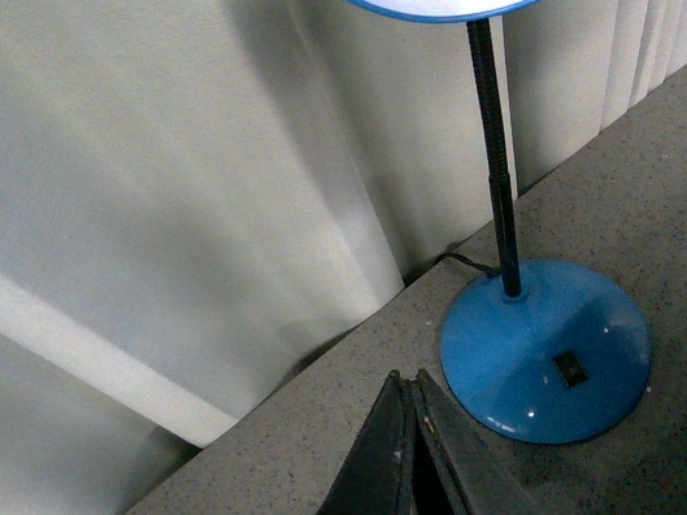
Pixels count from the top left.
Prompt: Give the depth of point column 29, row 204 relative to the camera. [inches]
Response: About 9.5 inches.

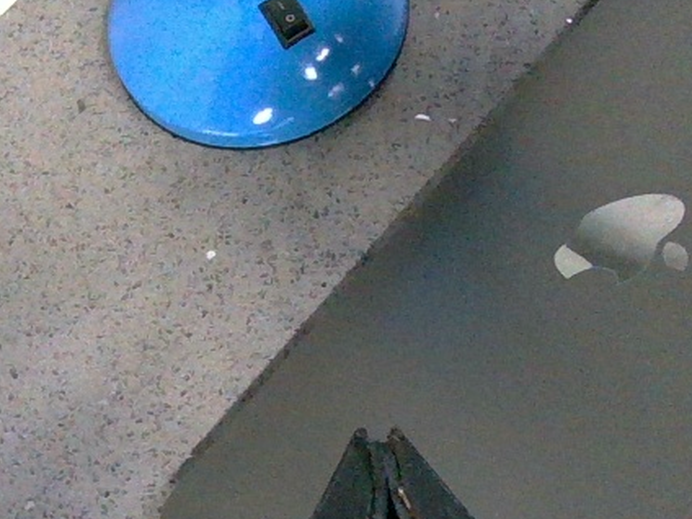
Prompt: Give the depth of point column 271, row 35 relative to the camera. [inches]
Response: About 11.0 inches.

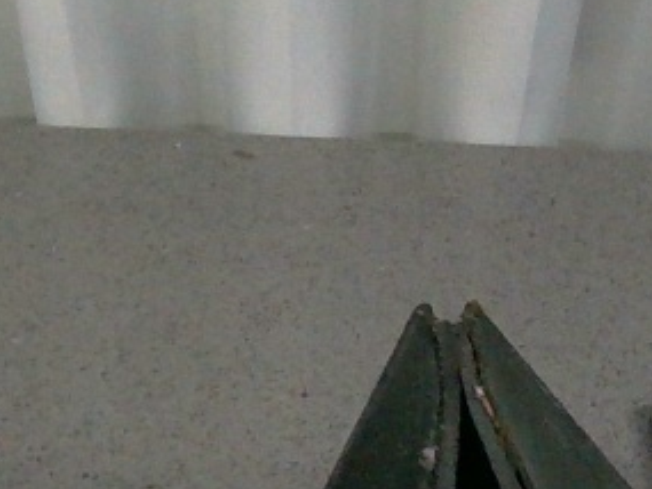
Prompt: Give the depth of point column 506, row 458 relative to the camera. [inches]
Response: About 3.0 inches.

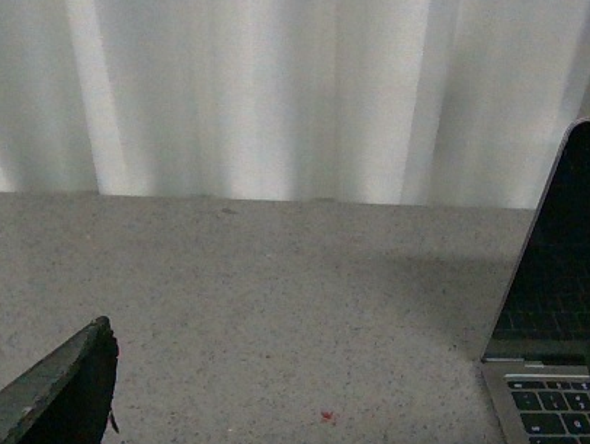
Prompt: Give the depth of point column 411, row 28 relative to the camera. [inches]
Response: About 20.9 inches.

